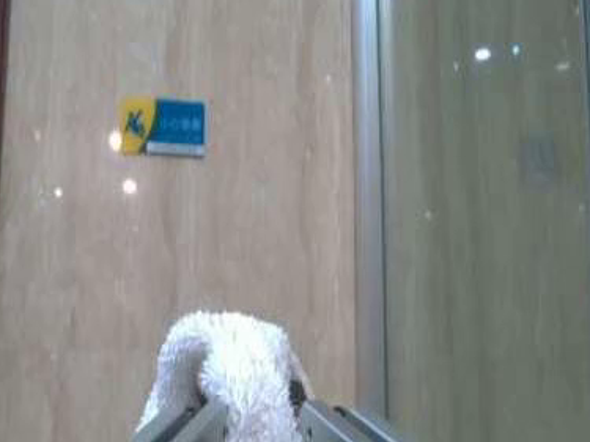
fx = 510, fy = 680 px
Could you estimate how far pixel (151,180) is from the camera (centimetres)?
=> 68.4 centimetres
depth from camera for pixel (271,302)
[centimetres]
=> 70.9 centimetres
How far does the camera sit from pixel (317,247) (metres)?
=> 0.737 metres
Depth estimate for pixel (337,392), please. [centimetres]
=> 71.9 centimetres
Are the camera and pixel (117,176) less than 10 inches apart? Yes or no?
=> No
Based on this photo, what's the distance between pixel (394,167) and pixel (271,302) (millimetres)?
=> 219 millimetres
